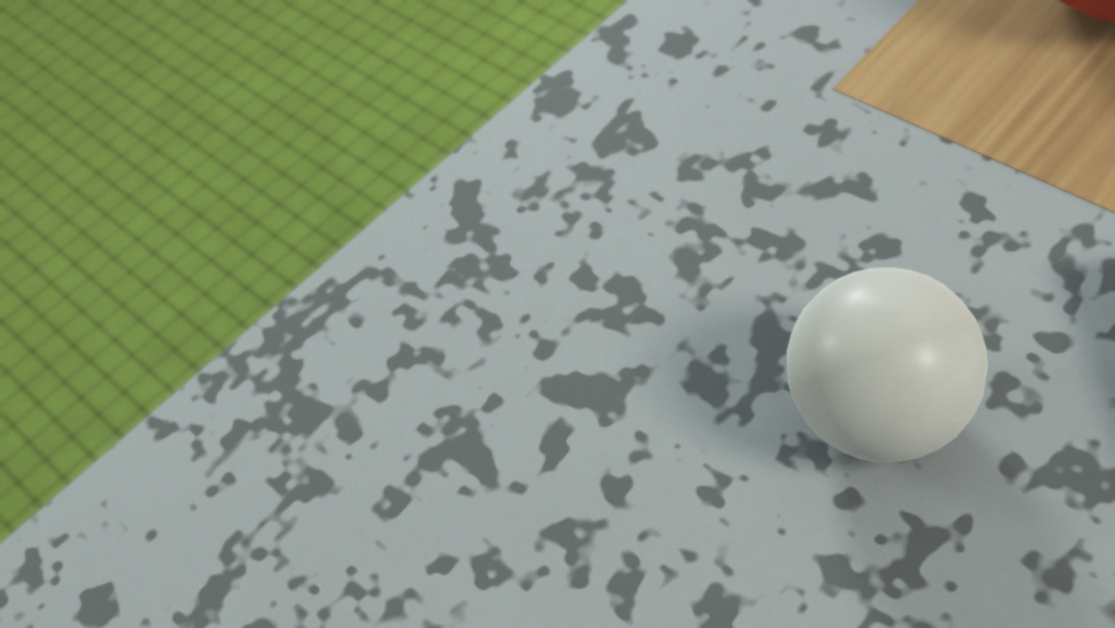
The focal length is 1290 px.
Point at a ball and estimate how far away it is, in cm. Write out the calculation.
Pixel: (886, 364)
Opposite edges: (787, 365), (987, 365)
Size in the image = 987 − 787 = 200 px
True size ≈ 3.9 cm
Distance from the camera = focal length × true size ÷ size in the image = 1290 × 3.9 ÷ 200 = 25.2 cm
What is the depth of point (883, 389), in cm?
24.5
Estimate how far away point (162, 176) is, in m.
1.745
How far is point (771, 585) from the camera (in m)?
0.261
